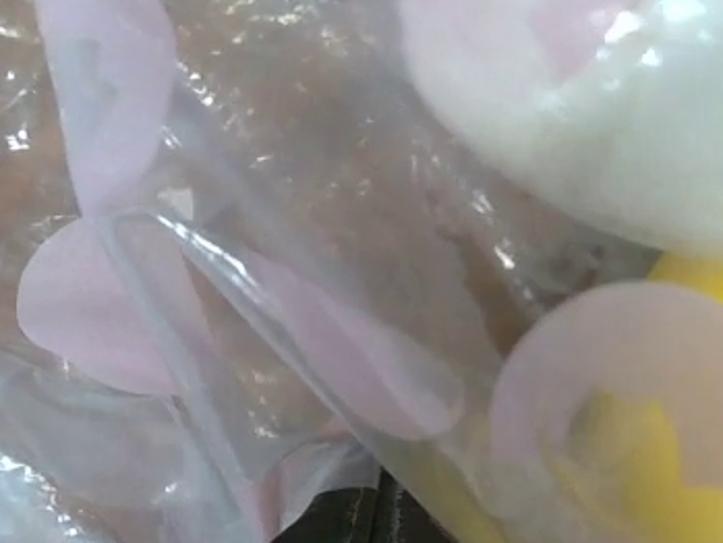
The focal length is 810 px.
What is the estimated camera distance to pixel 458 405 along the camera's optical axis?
0.366 ft

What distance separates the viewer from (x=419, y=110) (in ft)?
0.342

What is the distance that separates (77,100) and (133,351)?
41 mm

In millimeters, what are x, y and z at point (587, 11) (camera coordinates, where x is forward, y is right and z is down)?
(83, 23, -26)

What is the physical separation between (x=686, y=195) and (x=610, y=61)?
1.7 cm

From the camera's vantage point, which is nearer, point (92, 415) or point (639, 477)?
point (639, 477)

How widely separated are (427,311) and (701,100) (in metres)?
0.047

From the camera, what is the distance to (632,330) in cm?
8.9

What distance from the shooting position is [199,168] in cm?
11.9

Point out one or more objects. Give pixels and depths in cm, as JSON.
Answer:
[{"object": "bag", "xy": [125, 245], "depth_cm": 12.9}]

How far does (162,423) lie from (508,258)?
7.3 cm

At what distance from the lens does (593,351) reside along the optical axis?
92mm

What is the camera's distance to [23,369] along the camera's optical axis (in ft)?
0.508

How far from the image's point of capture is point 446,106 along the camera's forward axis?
0.095 metres

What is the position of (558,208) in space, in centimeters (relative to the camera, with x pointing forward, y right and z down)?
(9.8, 2.4, -0.8)

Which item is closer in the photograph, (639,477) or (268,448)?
(639,477)

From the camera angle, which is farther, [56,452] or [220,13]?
[56,452]

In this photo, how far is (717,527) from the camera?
0.091 metres
